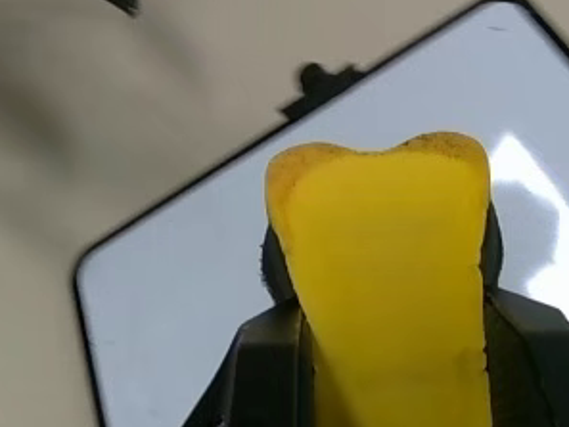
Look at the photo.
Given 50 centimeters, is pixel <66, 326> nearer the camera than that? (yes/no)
Yes
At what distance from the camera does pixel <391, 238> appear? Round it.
10 centimeters
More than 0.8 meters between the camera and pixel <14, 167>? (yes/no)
No
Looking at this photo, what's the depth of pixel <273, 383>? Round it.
8 centimeters
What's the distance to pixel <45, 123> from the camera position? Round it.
35 centimeters
